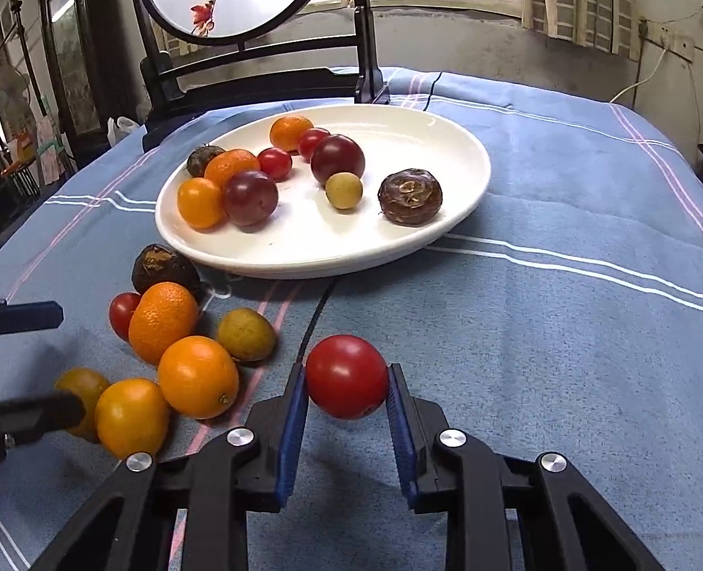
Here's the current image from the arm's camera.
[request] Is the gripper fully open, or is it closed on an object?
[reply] The gripper is closed on a round red fruit.
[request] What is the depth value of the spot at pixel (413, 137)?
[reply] approximately 29 cm
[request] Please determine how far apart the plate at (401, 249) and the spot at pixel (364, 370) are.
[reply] approximately 7 cm
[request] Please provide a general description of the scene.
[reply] A gripper is at work above a cloth-covered table on which several small fruits lie in a group beside a plate. The plate holds a further assortment of fruits, including orange, red and dark wrinkled ones. A dark chair with a round mirror-like object near it stands at the far side of the table.
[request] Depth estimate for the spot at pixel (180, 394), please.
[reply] approximately 12 cm
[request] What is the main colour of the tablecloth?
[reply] The tablecloth is mainly blue.
